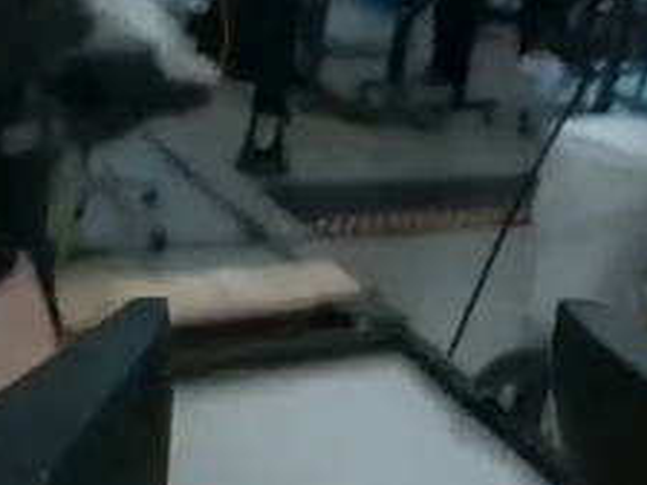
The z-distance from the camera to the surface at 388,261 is 10.9 feet.
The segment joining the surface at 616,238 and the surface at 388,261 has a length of 2.6 feet.
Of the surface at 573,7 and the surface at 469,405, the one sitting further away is the surface at 573,7.
